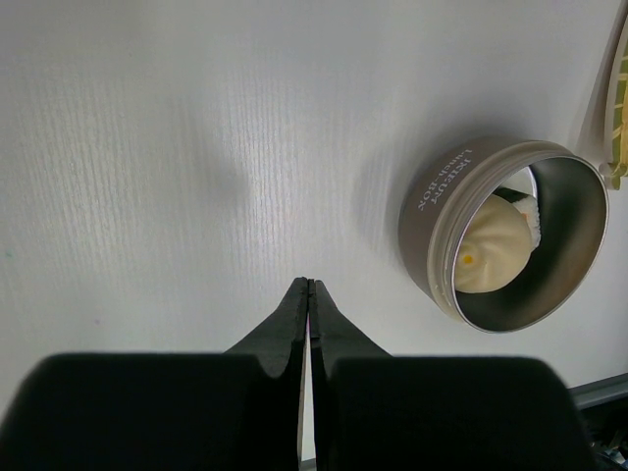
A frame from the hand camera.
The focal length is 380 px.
Operator: So how far away from us is the point at (59,319) in this picture? Give it in centimeters. Roughly is fine.
Robot: 20
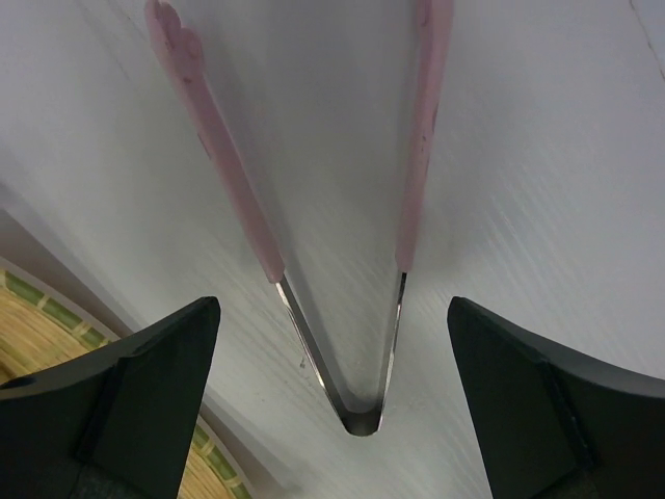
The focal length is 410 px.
Operator: So how far away from us is the point at (42,47) in this picture? Give it in centimeters. Roughly is fine.
Robot: 14
